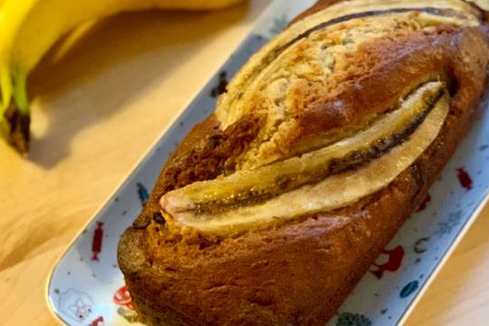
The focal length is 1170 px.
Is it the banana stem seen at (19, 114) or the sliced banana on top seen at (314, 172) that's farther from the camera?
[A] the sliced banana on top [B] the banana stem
[B] the banana stem
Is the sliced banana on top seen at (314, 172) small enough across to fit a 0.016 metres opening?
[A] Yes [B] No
[B] No
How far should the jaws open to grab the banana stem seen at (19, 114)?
0.013 metres
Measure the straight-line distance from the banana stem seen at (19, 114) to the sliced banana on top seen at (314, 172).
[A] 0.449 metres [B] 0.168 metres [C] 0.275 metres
[B] 0.168 metres
